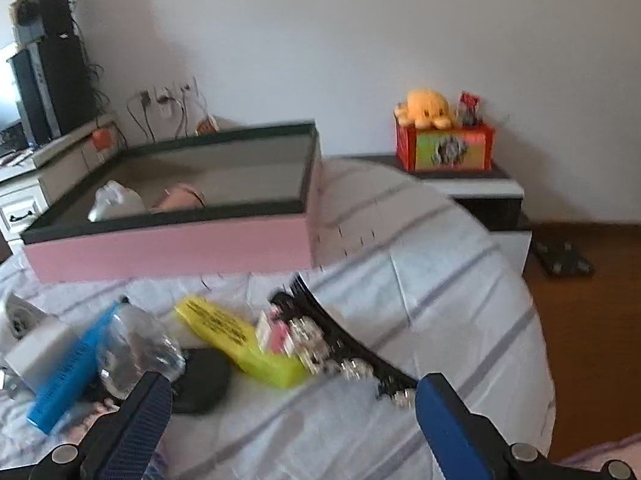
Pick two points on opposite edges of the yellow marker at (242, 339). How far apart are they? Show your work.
Actual size ≈ 2.3 cm
Opposite edges: (230, 358), (252, 326)
Size in pixels = sqrt((252 - 230)^2 + (358 - 326)^2) = 39 px
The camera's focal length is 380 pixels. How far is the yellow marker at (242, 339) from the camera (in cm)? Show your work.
Distance = focal length * actual size / size in pixels = 380 * 2.3 / 39 = 22.4 cm
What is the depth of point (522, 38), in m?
0.995
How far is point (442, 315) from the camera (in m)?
0.222
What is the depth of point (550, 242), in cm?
139.9
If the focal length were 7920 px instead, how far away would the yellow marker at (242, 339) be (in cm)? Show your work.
Distance = focal length * actual size / size in pixels = 7920 * 2.3 / 39 = 467.1 cm
